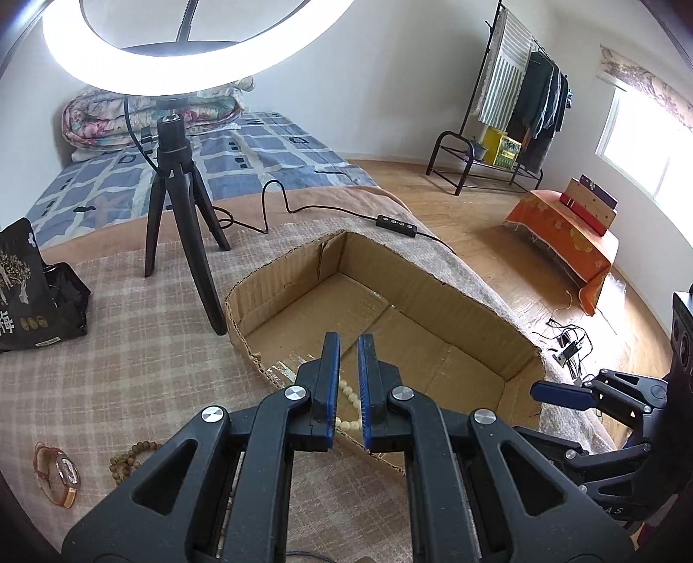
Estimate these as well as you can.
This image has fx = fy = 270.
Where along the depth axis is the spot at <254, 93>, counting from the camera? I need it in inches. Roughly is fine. 45 in
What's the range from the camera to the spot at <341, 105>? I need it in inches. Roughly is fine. 56 in
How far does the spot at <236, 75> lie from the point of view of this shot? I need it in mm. 146 mm
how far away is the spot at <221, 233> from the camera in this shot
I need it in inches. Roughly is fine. 12 in
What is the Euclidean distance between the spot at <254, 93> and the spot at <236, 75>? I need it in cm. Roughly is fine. 135 cm
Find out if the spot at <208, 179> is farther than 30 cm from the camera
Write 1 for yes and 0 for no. 1
